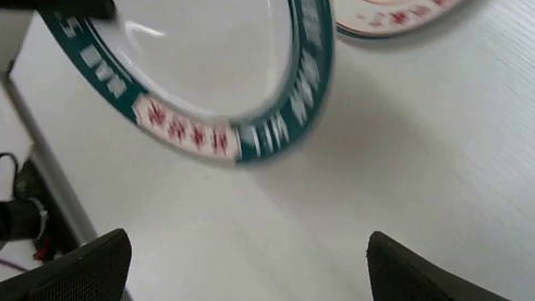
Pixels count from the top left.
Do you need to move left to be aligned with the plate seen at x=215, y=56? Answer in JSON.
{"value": true}
